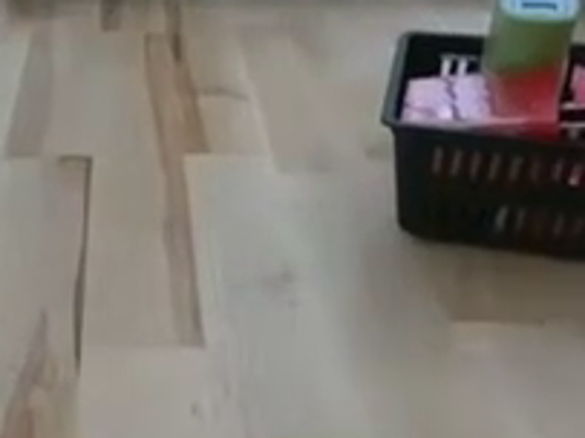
Is the surface at (30, 12) more than 100 centimeters from where the picture was taken? -> Nope.
Is the surface at (430, 162) more than 28 centimeters from where the picture was taken? -> Yep.
Is the surface at (12, 433) more than 36 centimeters from where the picture was taken? -> Nope.
Is the surface at (266, 292) more than 30 centimeters from where the picture was taken? -> Yep.
